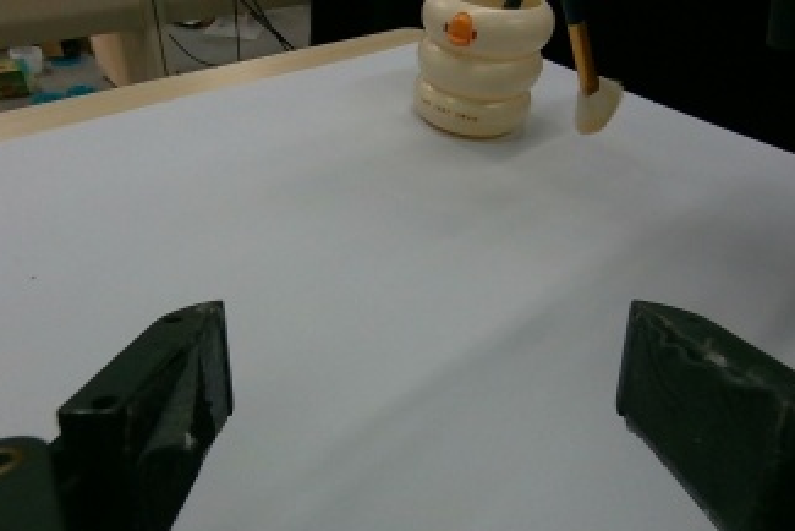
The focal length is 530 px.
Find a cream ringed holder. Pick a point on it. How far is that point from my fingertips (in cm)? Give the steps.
Where the fingertips would meet: pixel (429, 328), depth ≈ 11.4 cm
Cream ringed holder: pixel (473, 74), depth ≈ 40.6 cm
Ahead = object depth − fingertip depth = 40.6 − 11.4 = 29.2 cm
Right of the fingertips ≈ 5.9 cm
Down from the fingertips ≈ -17.5 cm
Total distance = √(ahead² + right² + down²) = √(29.2² + 5.9² + (-17.5)²) = 34.5 cm
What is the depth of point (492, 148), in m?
0.440
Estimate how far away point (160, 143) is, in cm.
39.9
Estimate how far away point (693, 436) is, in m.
0.074
